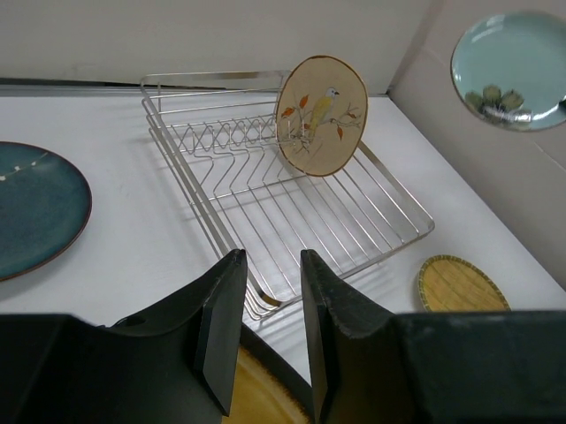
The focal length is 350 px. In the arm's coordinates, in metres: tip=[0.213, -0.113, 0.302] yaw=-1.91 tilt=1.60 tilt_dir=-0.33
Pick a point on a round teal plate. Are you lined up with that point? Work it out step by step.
Round teal plate: pixel (46, 198)
Going straight down, the gripper lands at: (193, 406)
Error right in the image: about -0.227 m
Error up in the image: about 0.222 m
Image right, in the arm's axes = (cos(yaw), sin(yaw)) = (cos(-1.91), sin(-1.91)) = (-0.333, -0.943)
Image up, in the arm's axes = (-sin(yaw), cos(yaw)) = (0.943, -0.333)
Move = error right * image right + error up * image up = -0.227 * (-0.333, -0.943) + 0.222 * (0.943, -0.333) = (0.285, 0.140) m
New position = tip + move = (0.213, -0.113) + (0.285, 0.140) = (0.498, 0.027) m
Distance to move = sqrt(0.285^2 + 0.140^2) = 0.318 m
Lined up (within 0.02 m)? 0.318 >= 0.02, so no
